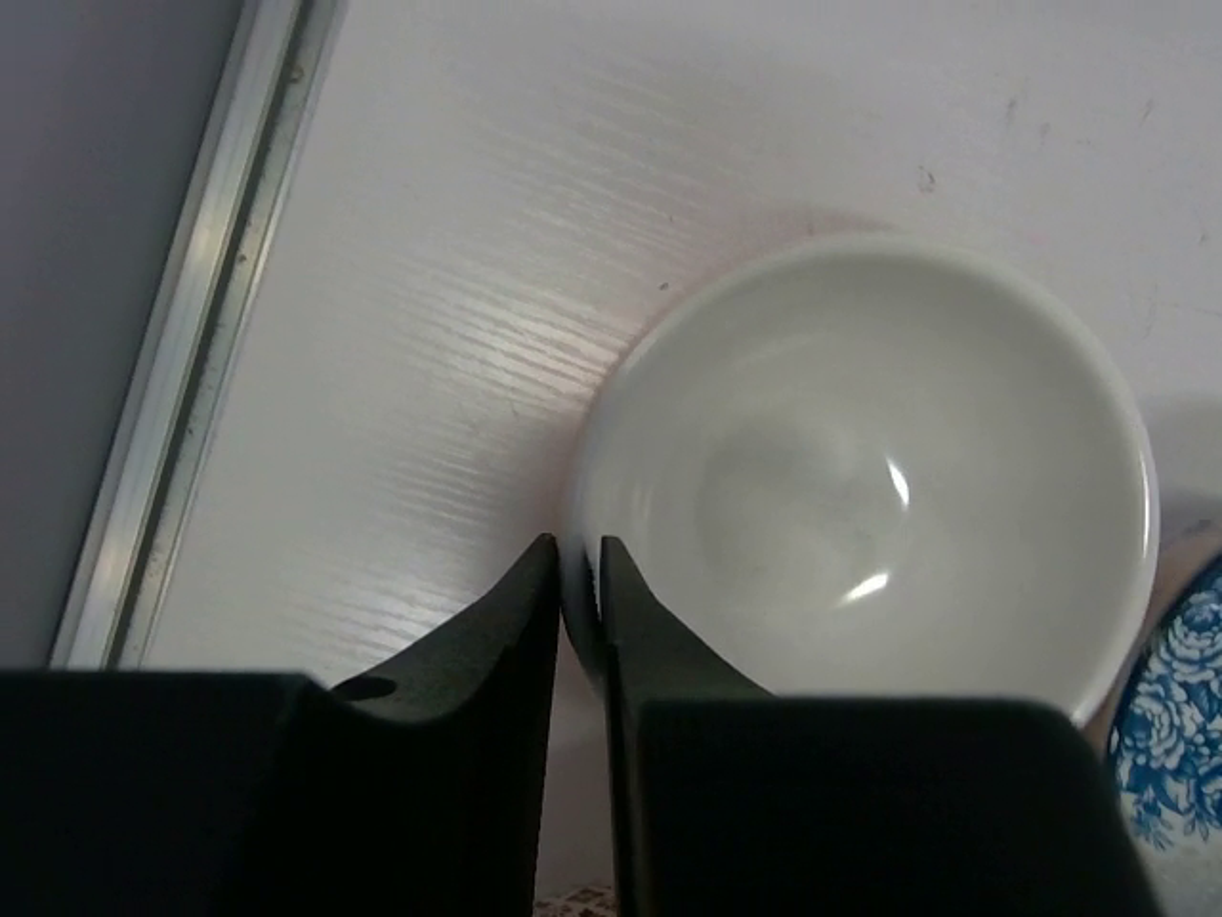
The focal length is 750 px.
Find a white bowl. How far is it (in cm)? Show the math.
Location: (867, 459)
Edge pixels: (583, 440), (1155, 495)
Apparent span = sqrt((1155 - 583)**2 + (495 - 440)**2) = 575 px
Actual span ~ 13.1 cm
Distance = focal length * actual span / apparent span = 750 * 13.1 / 575 = 17.1 cm
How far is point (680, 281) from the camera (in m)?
0.20
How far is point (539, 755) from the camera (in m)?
0.12
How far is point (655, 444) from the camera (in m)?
0.18
